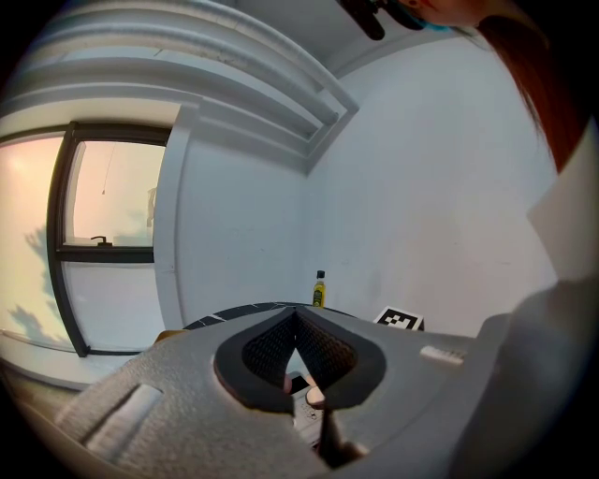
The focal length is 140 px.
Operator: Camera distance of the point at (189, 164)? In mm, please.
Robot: Roughly 627 millimetres
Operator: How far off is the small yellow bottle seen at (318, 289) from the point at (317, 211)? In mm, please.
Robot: Roughly 678 millimetres
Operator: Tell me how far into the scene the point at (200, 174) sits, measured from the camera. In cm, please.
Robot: Roughly 67.8 centimetres
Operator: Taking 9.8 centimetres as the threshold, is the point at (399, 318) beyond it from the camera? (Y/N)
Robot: Y
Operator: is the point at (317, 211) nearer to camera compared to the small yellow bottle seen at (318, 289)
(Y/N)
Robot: N
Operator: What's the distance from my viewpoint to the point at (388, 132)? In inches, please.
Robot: Roughly 26.3 inches
